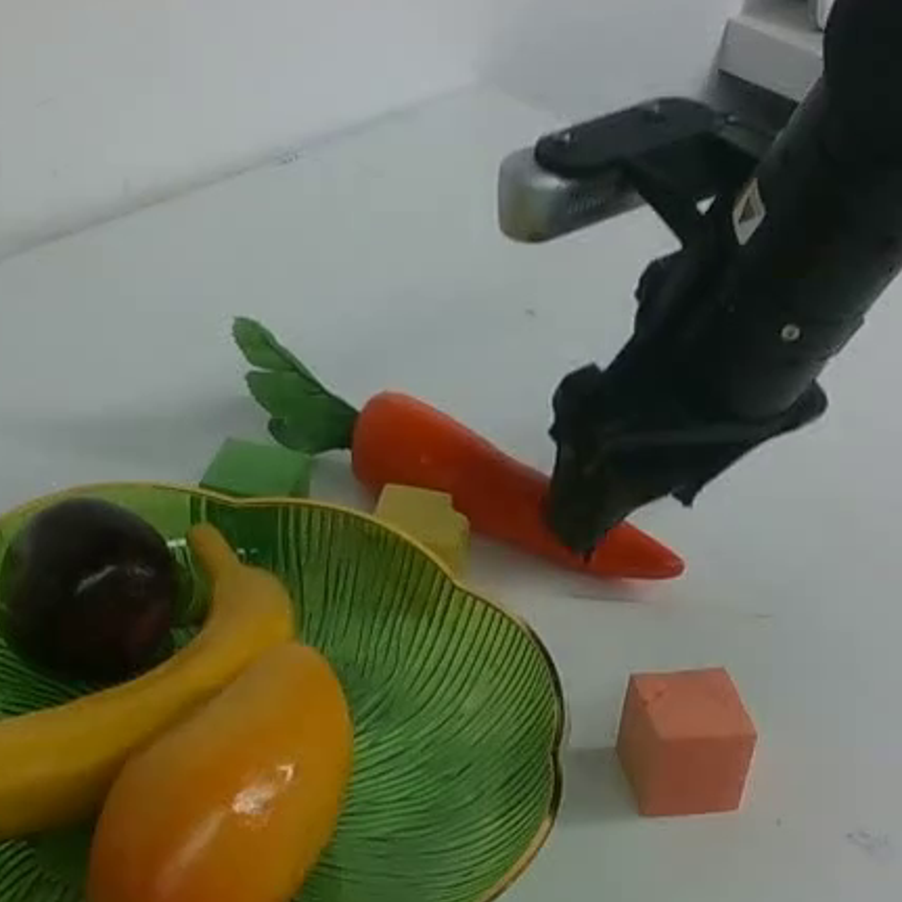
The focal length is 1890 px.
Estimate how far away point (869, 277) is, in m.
0.569
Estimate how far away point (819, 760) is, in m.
0.667
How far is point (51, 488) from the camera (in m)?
0.762
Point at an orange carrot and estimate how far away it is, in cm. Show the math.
Position in the image: (409, 446)
Opposite edges: (248, 376), (671, 577)
Size in the image = sqrt((671 - 248)**2 + (577 - 376)**2) = 468 px
Real size ~ 19.4 cm
Depth = focal length * real size / size in the image = 1890 * 19.4 / 468 = 78.3 cm
